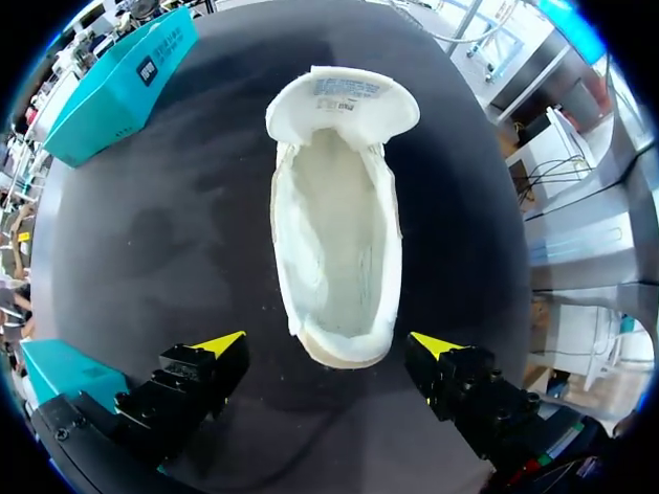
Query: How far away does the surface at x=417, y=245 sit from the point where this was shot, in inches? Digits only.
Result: 9.5
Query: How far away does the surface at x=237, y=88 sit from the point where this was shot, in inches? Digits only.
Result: 10.5
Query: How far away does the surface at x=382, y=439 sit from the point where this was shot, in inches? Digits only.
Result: 7.7
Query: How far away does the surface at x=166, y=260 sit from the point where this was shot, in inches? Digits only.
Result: 8.5
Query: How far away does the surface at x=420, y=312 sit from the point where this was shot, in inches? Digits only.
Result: 9.0
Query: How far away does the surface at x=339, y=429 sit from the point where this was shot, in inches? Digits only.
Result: 7.7
